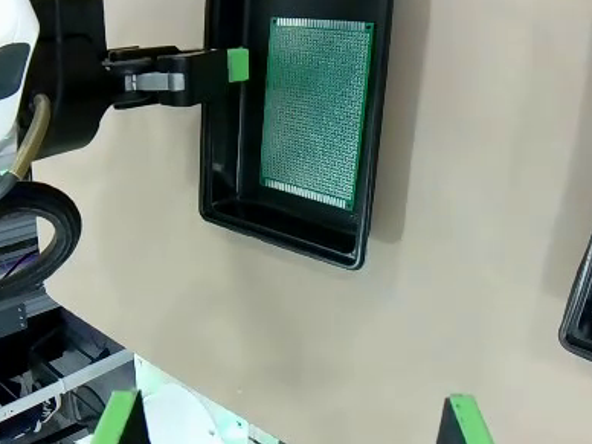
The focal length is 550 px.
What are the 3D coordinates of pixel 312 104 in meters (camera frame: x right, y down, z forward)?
(0.011, -0.077, 0.354)

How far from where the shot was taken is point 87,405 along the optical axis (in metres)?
2.53

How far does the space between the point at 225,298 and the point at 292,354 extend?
0.253 feet

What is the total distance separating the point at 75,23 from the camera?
9.81 inches

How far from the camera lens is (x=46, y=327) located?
2.56 meters

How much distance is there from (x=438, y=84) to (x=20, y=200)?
0.23m

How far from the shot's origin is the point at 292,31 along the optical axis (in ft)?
1.15

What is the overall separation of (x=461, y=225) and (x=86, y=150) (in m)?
0.39

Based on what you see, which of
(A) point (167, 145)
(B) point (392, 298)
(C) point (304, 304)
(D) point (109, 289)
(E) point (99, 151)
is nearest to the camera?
(B) point (392, 298)

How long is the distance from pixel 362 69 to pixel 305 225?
11.0cm

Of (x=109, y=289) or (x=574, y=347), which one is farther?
(x=109, y=289)

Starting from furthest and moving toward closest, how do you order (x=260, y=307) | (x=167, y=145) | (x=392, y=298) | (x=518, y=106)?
(x=167, y=145)
(x=260, y=307)
(x=392, y=298)
(x=518, y=106)

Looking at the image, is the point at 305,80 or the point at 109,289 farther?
the point at 109,289

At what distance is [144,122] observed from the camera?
0.47 m

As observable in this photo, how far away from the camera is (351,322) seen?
37.4 centimetres

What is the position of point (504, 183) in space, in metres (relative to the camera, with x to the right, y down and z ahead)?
(0.115, -0.022, 0.288)

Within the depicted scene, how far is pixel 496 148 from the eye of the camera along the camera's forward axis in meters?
0.29

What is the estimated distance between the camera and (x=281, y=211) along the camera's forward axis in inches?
15.25

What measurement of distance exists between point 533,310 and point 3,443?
239.8 centimetres

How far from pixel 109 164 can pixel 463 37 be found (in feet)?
1.19

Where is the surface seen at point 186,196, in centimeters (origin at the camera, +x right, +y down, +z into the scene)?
(-9.1, -2.2, 45.0)

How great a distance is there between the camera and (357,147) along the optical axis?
340 millimetres

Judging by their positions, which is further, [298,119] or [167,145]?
[167,145]
